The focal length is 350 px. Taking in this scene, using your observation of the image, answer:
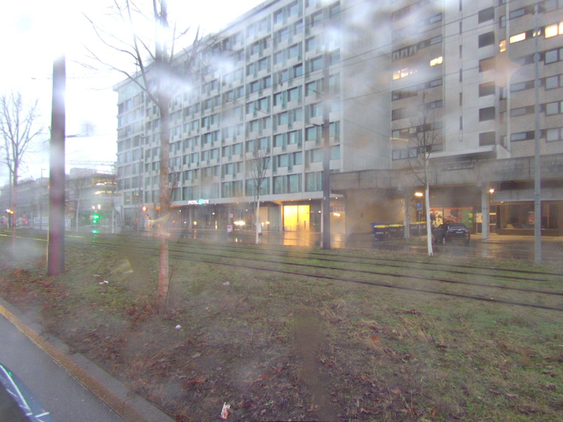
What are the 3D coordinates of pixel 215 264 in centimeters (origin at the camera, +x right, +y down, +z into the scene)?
(-197, 158, 1065)

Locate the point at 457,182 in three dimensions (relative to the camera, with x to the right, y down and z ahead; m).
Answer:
(15.66, -2.47, 30.80)

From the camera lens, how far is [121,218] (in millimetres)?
78936

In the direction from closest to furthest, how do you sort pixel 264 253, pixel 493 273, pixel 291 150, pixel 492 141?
pixel 493 273 < pixel 264 253 < pixel 492 141 < pixel 291 150

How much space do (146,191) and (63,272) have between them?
68.9m

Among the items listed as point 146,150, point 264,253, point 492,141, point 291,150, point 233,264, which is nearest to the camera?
point 233,264

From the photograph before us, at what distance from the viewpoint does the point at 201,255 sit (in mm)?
13985

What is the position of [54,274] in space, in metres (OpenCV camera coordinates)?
(-5.43, 1.48, 8.56)

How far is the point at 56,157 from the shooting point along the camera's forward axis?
342 inches

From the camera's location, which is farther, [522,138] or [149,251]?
[522,138]

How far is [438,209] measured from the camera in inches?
1524

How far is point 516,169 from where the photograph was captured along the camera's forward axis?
2777 centimetres

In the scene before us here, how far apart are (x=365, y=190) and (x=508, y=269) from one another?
32457 mm

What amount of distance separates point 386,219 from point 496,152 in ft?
52.7

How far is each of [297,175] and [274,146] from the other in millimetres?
6293

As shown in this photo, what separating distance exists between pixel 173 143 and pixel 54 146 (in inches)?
2407

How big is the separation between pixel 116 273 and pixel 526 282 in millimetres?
9789

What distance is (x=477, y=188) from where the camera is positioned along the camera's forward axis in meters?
36.1

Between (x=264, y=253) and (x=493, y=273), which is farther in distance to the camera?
(x=264, y=253)

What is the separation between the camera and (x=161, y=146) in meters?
69.7

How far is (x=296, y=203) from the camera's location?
4824 centimetres

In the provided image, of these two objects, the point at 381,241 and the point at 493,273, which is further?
the point at 381,241

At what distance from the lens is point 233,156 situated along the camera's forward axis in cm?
5436
